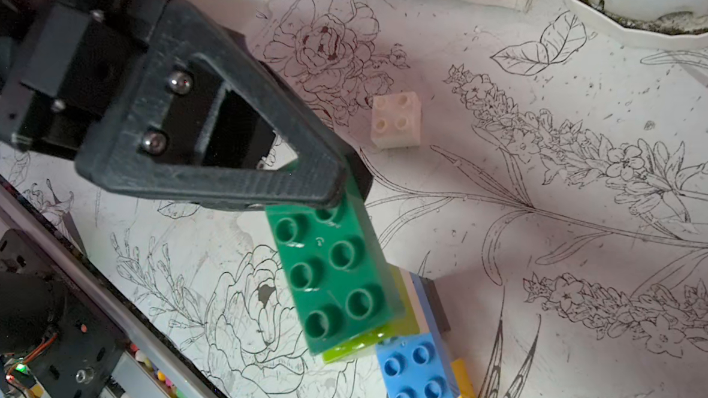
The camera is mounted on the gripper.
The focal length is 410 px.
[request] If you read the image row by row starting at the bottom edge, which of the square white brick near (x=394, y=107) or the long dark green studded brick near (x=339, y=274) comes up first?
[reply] the long dark green studded brick
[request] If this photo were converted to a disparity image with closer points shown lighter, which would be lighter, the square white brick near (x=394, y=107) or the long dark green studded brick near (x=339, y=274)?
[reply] the long dark green studded brick
